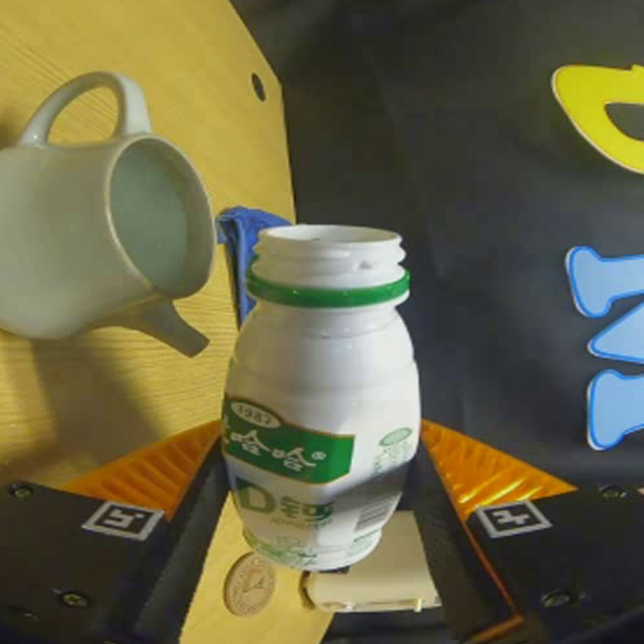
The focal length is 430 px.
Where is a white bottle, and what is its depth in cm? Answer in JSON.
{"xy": [322, 369], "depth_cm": 9.9}
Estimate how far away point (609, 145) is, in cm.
45.3
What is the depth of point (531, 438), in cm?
44.0
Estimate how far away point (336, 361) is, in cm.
9.9
